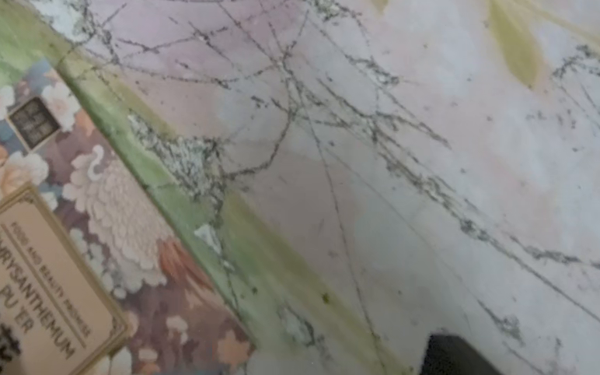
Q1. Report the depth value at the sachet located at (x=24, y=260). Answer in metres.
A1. 0.110 metres.

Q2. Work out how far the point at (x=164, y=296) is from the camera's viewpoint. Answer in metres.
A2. 0.122 metres.

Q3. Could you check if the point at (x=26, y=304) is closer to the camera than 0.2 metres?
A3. Yes.

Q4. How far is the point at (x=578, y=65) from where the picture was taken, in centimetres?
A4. 18.7 centimetres.

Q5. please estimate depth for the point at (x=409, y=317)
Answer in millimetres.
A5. 146 millimetres.

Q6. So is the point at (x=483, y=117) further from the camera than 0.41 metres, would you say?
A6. No.

